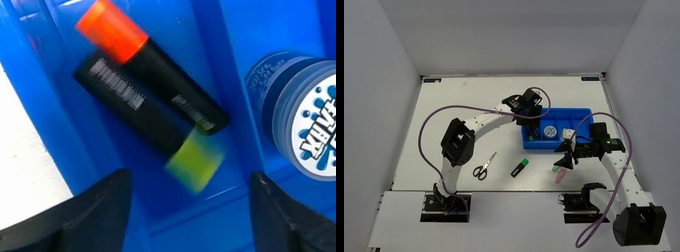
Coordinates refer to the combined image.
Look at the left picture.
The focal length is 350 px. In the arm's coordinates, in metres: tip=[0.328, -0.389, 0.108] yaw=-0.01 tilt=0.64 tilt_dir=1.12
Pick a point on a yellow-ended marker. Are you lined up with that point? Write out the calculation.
Yellow-ended marker: at (189, 158)
Going straight down, the gripper lands at: (161, 135)
Gap right in the image ~ 0.016 m
Gap up in the image ~ -0.016 m
Image right, in the arm's axes = (cos(yaw), sin(yaw)) = (cos(-0.01), sin(-0.01)) = (1.000, -0.010)
Image up, in the arm's axes = (-sin(yaw), cos(yaw)) = (0.010, 1.000)
Move = gap right * image right + gap up * image up = 0.016 * (1.000, -0.010) + (-0.016) * (0.010, 1.000) = (0.016, -0.016) m
Goal = tip + move = (0.328, -0.389) + (0.016, -0.016) = (0.344, -0.405) m
Length of the move = sqrt(0.016**2 + (-0.016)**2) = 0.023 m
Lined up (within 0.02 m)? 0.023 >= 0.02, so no
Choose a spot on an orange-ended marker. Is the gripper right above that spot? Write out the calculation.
Orange-ended marker: at (138, 56)
Going straight down, the gripper lands at: (161, 135)
Gap right in the image ~ -0.010 m
Gap up in the image ~ 0.046 m
Image right, in the arm's axes = (cos(yaw), sin(yaw)) = (cos(-0.01), sin(-0.01)) = (1.000, -0.010)
Image up, in the arm's axes = (-sin(yaw), cos(yaw)) = (0.010, 1.000)
Move = gap right * image right + gap up * image up = -0.010 * (1.000, -0.010) + 0.046 * (0.010, 1.000) = (-0.010, 0.046) m
Goal = tip + move = (0.328, -0.389) + (-0.010, 0.046) = (0.318, -0.343) m
Length of the move = sqrt((-0.010)**2 + 0.046**2) = 0.047 m
Lined up (within 0.02 m)? 0.047 >= 0.02, so no
